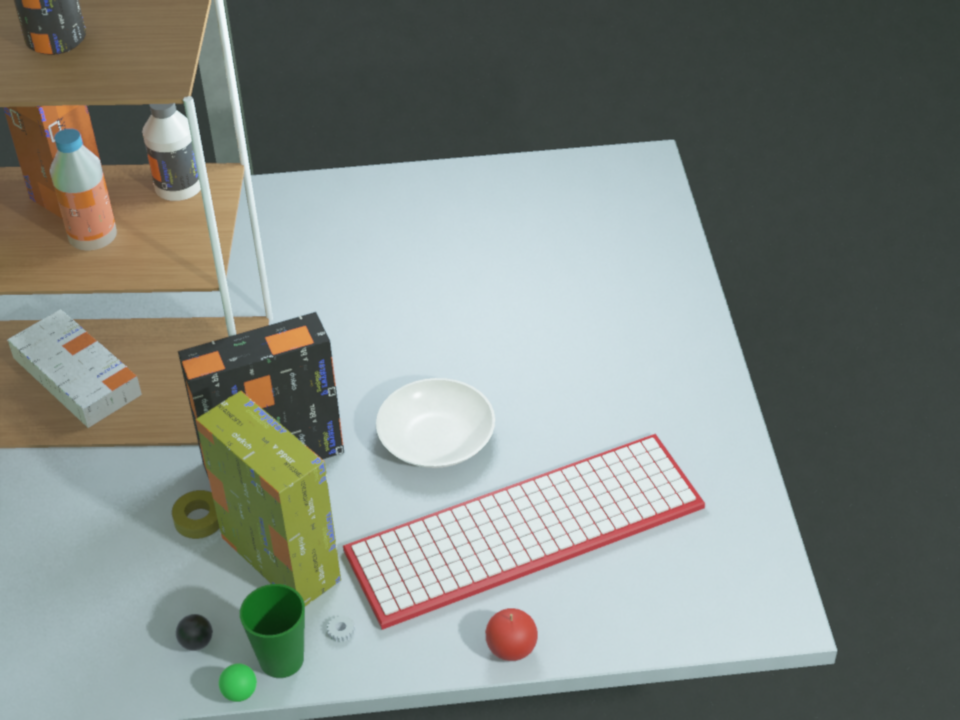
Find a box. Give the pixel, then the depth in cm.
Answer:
[272,379], 192.6 cm

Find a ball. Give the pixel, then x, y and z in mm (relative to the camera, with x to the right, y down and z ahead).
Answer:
(194, 632), at (-328, 313, 1826)

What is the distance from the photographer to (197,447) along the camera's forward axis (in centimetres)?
207.8

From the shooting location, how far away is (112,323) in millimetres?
2240

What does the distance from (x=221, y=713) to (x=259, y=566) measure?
0.195 metres

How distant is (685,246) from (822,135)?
53.96 inches

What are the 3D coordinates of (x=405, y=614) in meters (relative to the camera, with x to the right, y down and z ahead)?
(-0.088, 0.299, 1.867)

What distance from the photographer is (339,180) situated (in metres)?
2.463

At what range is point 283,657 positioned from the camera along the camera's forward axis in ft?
5.866

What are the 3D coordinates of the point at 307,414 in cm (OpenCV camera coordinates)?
(-21.6, 6.8, 199.0)

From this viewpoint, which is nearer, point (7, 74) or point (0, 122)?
point (7, 74)

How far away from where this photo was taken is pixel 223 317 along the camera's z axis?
2243 mm

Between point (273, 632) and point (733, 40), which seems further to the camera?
point (733, 40)

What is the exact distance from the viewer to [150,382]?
2156mm

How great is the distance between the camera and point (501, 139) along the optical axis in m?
3.595

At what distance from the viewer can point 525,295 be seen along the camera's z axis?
2269 mm

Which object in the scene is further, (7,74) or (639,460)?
(639,460)

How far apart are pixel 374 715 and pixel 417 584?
28.45 inches

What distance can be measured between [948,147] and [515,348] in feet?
5.683
